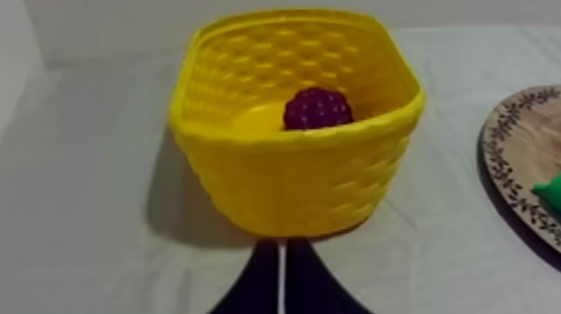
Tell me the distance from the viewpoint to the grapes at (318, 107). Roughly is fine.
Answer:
The distance between the lens and the grapes at (318, 107) is 0.43 m.
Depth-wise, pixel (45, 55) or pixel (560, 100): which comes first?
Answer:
Between pixel (45, 55) and pixel (560, 100), the one that comes first in depth is pixel (560, 100).
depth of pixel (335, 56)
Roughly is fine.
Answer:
Seen from the camera, pixel (335, 56) lies at a depth of 0.49 m.
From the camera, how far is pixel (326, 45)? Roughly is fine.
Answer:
Measured from the camera, pixel (326, 45) is 0.49 m away.
